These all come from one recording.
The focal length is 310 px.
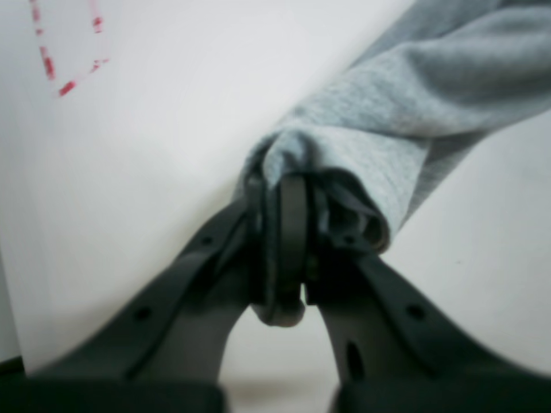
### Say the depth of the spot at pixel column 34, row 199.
approximately 33.9 cm

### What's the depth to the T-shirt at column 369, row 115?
approximately 14.4 cm

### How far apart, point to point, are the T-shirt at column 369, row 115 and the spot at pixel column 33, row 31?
approximately 40.5 cm

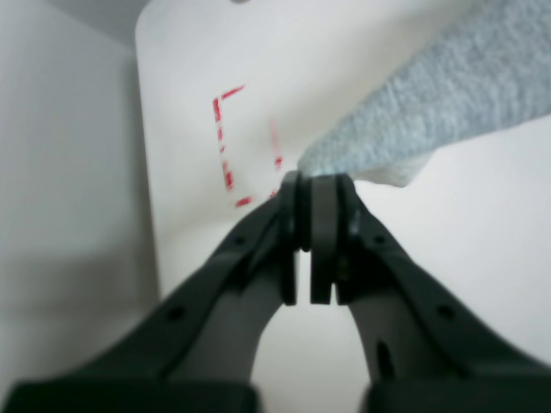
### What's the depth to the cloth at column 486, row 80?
approximately 13.2 cm

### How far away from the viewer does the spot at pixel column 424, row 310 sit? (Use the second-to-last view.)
approximately 6.4 cm

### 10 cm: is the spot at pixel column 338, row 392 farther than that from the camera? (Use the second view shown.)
yes

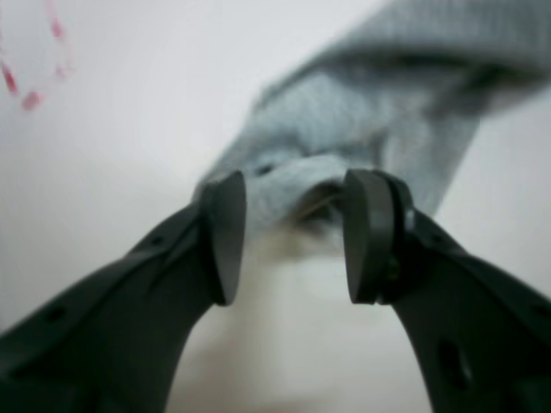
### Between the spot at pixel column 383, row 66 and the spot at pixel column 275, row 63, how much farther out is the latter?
approximately 5.5 cm

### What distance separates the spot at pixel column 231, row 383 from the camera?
approximately 22.7 cm

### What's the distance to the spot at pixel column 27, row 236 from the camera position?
approximately 33.5 cm

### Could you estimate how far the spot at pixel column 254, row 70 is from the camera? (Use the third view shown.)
approximately 21.1 cm

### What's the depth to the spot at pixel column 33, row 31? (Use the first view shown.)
approximately 35.1 cm

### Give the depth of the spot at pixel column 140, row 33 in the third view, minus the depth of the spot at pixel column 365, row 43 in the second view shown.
-7.4 cm

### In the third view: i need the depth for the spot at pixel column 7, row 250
approximately 35.0 cm

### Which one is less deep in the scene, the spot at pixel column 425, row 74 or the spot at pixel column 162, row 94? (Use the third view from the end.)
the spot at pixel column 425, row 74

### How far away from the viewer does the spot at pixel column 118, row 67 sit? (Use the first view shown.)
approximately 28.5 cm

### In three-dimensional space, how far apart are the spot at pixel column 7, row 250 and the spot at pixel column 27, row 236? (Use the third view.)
approximately 3.9 cm

